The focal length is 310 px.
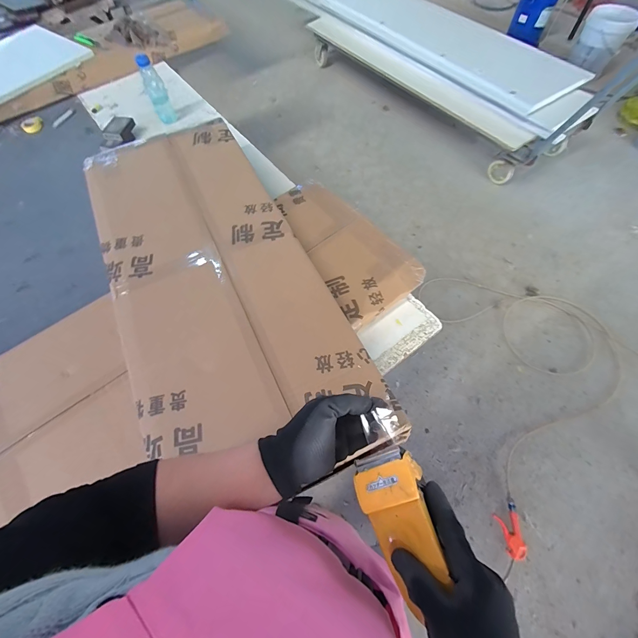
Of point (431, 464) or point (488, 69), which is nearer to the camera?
point (431, 464)

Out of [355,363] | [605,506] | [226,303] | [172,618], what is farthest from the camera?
[605,506]

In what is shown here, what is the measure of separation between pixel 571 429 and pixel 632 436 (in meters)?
0.223

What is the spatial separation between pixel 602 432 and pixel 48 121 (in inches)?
101.65

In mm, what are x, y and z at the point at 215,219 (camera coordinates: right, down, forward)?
(-248, -239, 744)

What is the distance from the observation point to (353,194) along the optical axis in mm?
2036

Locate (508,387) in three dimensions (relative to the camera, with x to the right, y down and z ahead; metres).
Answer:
(0.834, 0.301, 1.364)

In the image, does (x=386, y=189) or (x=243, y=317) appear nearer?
(x=243, y=317)

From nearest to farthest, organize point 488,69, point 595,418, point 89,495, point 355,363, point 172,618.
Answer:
point 172,618
point 89,495
point 355,363
point 595,418
point 488,69

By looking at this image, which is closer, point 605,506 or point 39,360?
point 39,360

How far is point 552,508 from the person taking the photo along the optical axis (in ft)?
3.724

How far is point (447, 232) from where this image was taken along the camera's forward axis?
1.793m

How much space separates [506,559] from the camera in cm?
107.2

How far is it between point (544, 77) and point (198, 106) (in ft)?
6.407

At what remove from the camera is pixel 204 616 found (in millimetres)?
170

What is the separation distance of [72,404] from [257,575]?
23.35 inches

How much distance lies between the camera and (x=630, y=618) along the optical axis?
3.283 ft

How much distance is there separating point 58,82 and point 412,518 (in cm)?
198.5

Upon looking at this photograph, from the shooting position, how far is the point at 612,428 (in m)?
1.243

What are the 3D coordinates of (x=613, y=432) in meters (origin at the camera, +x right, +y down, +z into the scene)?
(1.179, 0.452, 1.237)

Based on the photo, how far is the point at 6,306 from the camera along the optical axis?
2.554ft

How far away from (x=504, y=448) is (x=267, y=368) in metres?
1.152

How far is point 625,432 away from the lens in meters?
1.234
